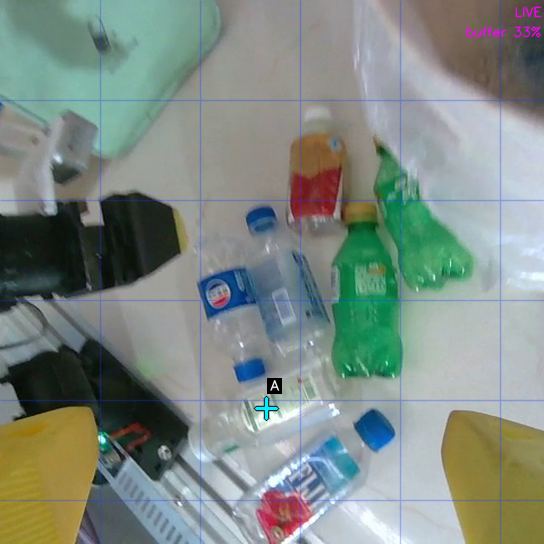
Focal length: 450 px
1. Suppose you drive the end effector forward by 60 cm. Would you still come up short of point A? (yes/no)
no
